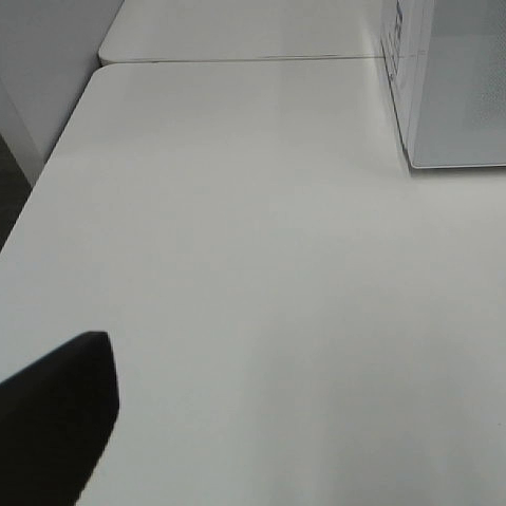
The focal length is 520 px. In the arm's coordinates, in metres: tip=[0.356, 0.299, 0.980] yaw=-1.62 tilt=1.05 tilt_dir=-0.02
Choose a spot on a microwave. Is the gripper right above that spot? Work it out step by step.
Microwave: pixel (501, 81)
Going straight down, the gripper lands: below the image
Gap right in the image: about 0.141 m
Gap up in the image: about 0.321 m
Image right, in the arm's axes = (cos(yaw), sin(yaw)) = (cos(-1.62), sin(-1.62)) = (-0.049, -0.999)
Image up, in the arm's axes = (-sin(yaw), cos(yaw)) = (0.999, -0.049)
Move = gap right * image right + gap up * image up = 0.141 * (-0.049, -0.999) + 0.321 * (0.999, -0.049) = (0.314, -0.157) m
Target = tip + move = (0.356, 0.299) + (0.314, -0.157) = (0.670, 0.142) m
Length of the move = sqrt(0.314^2 + (-0.157)^2) = 0.351 m
Lined up (within 0.02 m)? 0.351 >= 0.02, so no
